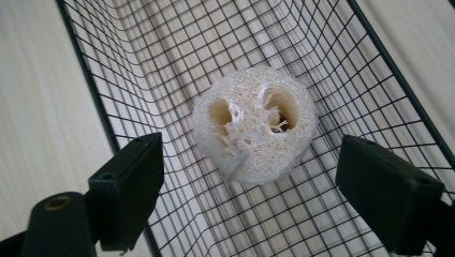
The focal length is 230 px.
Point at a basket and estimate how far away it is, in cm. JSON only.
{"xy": [158, 47], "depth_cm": 21.5}
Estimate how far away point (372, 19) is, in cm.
19.0
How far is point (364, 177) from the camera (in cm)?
8.1
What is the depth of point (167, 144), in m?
0.20
